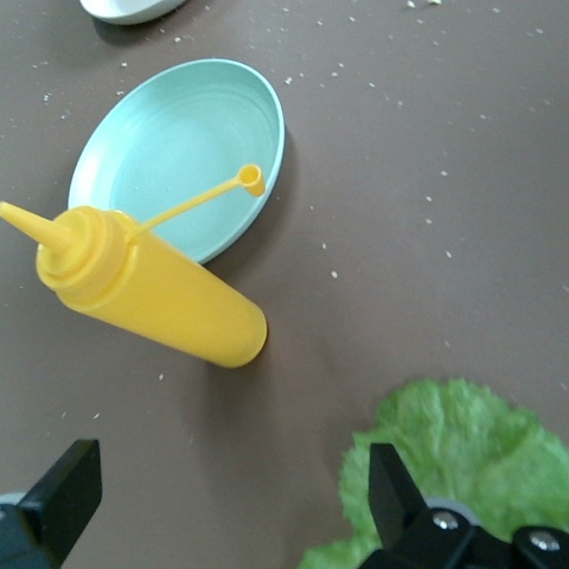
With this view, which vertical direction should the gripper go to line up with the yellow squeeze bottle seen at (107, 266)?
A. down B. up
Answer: B
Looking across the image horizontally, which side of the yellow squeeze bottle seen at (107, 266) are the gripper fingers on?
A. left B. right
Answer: B
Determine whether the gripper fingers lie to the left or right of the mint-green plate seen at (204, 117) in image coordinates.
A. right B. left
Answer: A
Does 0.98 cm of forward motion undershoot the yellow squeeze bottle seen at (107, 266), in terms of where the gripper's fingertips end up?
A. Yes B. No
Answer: A
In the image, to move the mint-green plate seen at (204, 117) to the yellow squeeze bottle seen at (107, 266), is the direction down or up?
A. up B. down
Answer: B
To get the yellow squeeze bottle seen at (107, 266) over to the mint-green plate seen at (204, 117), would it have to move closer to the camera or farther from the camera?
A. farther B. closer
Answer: A
